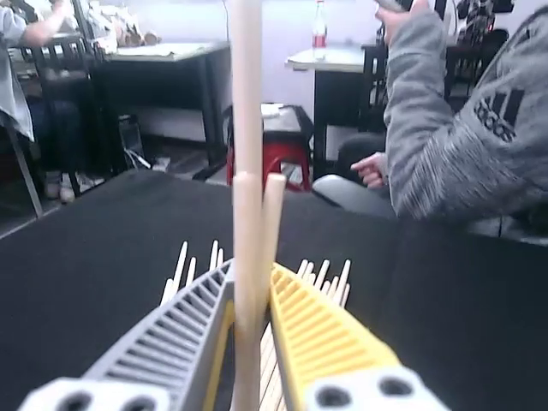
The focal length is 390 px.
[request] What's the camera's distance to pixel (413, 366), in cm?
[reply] Depth: 27.2 centimetres.
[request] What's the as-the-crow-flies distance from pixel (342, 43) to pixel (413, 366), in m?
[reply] Looks like 1.758 metres.
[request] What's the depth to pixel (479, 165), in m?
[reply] Looks like 0.424 metres.
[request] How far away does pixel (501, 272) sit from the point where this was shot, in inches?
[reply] Its depth is about 13.9 inches.
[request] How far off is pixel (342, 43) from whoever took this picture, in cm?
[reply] Its depth is about 179.6 centimetres.
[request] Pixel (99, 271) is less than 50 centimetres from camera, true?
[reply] yes
